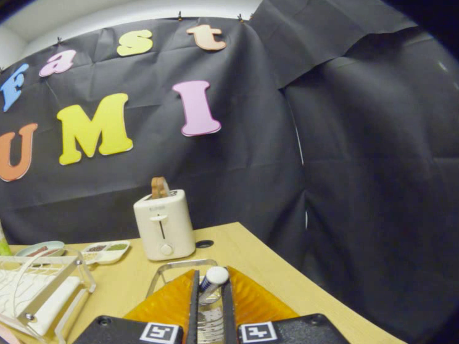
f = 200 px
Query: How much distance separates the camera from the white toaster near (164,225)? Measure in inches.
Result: approximately 17 inches
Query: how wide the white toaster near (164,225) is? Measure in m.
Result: approximately 0.12 metres
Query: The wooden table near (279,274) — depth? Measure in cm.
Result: approximately 32 centimetres
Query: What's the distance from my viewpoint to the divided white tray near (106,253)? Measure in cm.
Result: approximately 50 centimetres
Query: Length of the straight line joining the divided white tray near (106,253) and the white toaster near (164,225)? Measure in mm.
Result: approximately 253 millimetres
